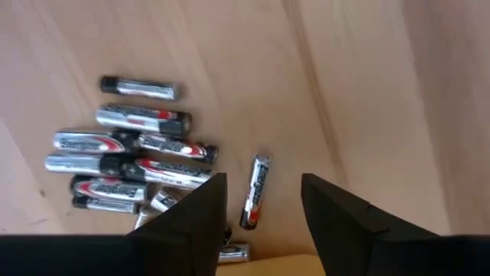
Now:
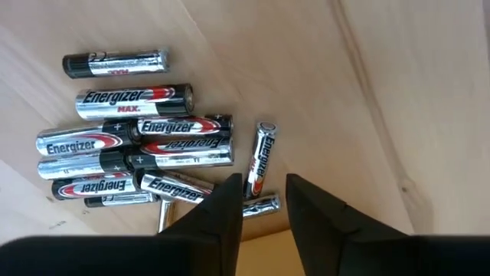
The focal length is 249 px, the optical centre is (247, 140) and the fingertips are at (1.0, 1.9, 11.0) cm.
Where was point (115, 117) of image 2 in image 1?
[123, 127]
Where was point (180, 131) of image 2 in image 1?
[172, 150]
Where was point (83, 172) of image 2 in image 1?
[82, 169]
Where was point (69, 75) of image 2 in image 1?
[101, 89]
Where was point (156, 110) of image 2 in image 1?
[158, 128]
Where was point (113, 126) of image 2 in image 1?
[120, 134]
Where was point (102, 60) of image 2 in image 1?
[127, 82]
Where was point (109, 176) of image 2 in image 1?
[102, 180]
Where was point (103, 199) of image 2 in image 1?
[89, 201]
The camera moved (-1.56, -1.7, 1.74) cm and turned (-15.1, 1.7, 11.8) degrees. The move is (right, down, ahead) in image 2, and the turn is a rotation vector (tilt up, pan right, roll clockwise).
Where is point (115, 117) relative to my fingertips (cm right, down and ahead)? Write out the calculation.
Match in image 1: (123, 127)
Lens distortion: small
Corrected for the turn = (123, 127) rotated by (15.1, -1.7, -11.8) degrees = (102, 87)
Parallax in y = 87 - 117 = -30 px
Pixels from centre = 87 - 140 = -53 px
Depth = (focal length * move down - pixels from centre * move ahead) / parallax = (249 * (-1.7) - (-53) * 1.74) / (-30) = (-423.3 - (-92.22)) / (-30) = -331.08 / (-30) = 11.0 cm
Right of the camera = (x - centre x) * depth / focal length = (115 - 247) * 11.0 / 249 = -5.8 cm
Down from the camera = (y - centre y) * depth / focal length = (117 - 140) * 11.0 / 249 = -1.0 cm
Offset = (right, down, depth) - fingertips = (-5.8, -1.0, 11.0) - (1.0, 1.9, 11.0) = (-6.8, -2.9, 0.0) cm
Between the fingers? no
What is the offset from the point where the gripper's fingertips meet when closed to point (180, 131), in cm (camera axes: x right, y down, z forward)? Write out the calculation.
Match in image 1: (172, 150)
Lens distortion: small
Corrected for the turn = (172, 150) rotated by (15.1, -1.7, -11.8) degrees = (159, 100)
Parallax in y = 100 - 131 = -31 px
Pixels from centre = 100 - 140 = -40 px
Depth = (focal length * move down - pixels from centre * move ahead) / parallax = (249 * (-1.7) - (-40) * 1.74) / (-31) = (-423.3 - (-69.6)) / (-31) = -353.7 / (-31) = 11.4 cm
Right of the camera = (x - centre x) * depth / focal length = (180 - 247) * 11.4 / 249 = -3.1 cm
Down from the camera = (y - centre y) * depth / focal length = (131 - 140) * 11.4 / 249 = -0.4 cm
Offset = (right, down, depth) - fingertips = (-3.1, -0.4, 11.4) - (1.0, 1.9, 11.0) = (-4.1, -2.3, 0.4) cm
Between the fingers? no
